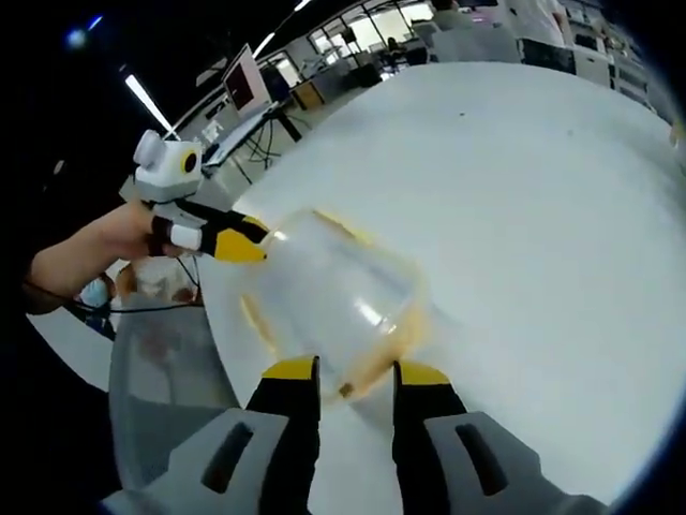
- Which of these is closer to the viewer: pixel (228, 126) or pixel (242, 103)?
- Pixel (242, 103)
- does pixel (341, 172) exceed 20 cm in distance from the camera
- Yes
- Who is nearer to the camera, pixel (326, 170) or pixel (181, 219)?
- Pixel (181, 219)
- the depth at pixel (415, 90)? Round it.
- Around 51 cm
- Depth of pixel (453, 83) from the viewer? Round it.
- Around 45 cm
